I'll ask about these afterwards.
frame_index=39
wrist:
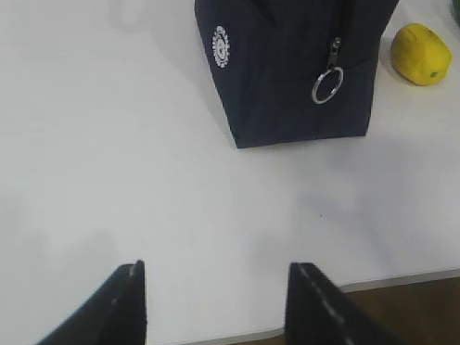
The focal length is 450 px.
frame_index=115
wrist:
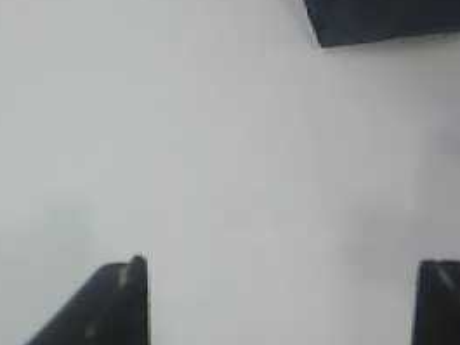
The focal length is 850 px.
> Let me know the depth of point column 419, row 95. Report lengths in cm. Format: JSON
{"answer_cm": 36.5}
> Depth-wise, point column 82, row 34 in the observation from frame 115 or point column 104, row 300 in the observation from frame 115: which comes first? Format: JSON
{"answer": "point column 104, row 300 in the observation from frame 115"}
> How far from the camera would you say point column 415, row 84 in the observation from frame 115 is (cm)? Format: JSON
{"answer_cm": 36.8}
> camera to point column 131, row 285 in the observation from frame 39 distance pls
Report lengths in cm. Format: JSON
{"answer_cm": 11.5}
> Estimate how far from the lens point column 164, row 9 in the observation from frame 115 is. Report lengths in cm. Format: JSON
{"answer_cm": 38.3}
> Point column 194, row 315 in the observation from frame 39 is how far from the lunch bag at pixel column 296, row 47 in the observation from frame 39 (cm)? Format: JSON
{"answer_cm": 19.4}
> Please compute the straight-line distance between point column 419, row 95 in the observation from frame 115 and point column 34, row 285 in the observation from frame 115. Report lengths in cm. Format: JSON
{"answer_cm": 17.6}
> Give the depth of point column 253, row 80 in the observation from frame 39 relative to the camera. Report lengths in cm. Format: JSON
{"answer_cm": 34.0}
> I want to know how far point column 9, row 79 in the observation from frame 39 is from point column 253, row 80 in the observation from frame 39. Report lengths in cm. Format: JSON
{"answer_cm": 22.0}
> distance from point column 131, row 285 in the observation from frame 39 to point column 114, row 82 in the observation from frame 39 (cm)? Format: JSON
{"answer_cm": 32.3}
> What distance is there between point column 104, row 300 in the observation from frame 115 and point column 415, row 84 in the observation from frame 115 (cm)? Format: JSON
{"answer_cm": 27.5}
